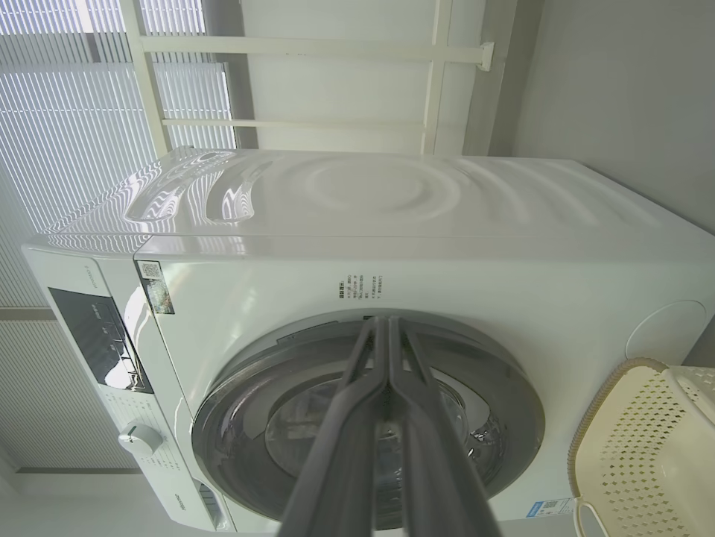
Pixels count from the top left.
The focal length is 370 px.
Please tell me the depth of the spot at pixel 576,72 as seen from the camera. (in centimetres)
80.8 centimetres
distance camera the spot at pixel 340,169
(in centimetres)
66.0 centimetres
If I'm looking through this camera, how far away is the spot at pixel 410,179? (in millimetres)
625 millimetres
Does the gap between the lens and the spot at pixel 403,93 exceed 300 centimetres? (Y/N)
N
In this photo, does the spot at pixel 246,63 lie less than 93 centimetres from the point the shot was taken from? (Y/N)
N
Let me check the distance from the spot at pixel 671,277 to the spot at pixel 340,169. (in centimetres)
50.7 centimetres
